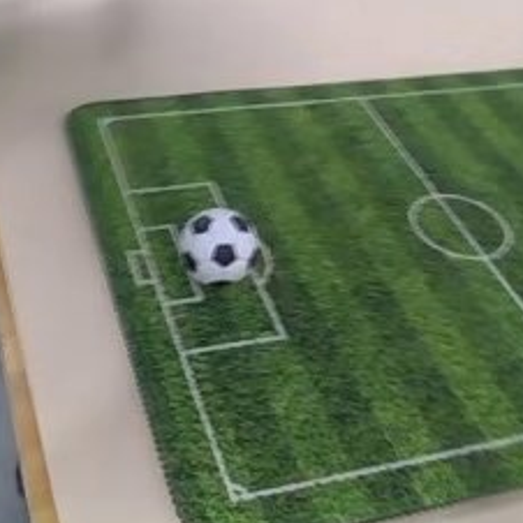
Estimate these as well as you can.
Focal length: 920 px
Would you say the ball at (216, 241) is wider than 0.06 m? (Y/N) N.
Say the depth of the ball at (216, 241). ~267 mm.
